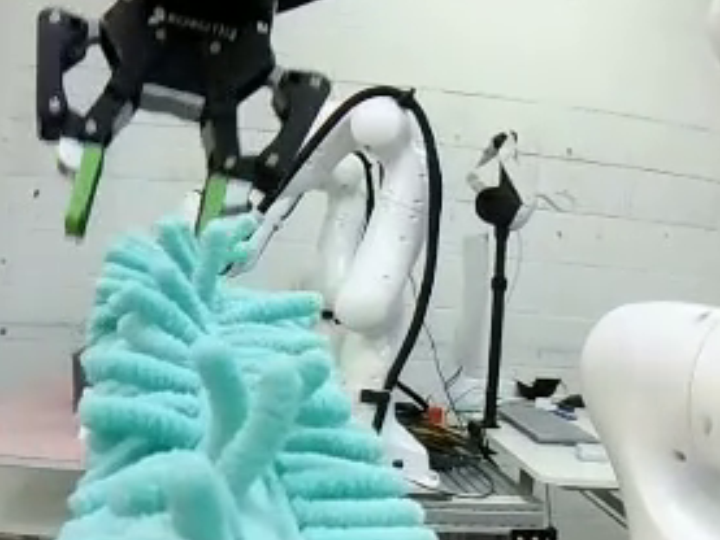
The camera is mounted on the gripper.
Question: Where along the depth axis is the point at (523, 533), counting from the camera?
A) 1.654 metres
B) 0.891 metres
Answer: A)

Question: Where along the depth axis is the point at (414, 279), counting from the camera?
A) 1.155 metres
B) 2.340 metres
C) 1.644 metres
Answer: C)

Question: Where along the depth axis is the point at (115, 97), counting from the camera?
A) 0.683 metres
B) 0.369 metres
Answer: B)

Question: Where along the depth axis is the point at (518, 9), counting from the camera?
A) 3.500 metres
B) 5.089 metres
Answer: A)

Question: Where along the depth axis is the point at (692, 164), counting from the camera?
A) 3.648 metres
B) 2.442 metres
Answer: A)

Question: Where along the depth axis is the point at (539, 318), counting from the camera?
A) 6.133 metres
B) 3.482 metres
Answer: B)

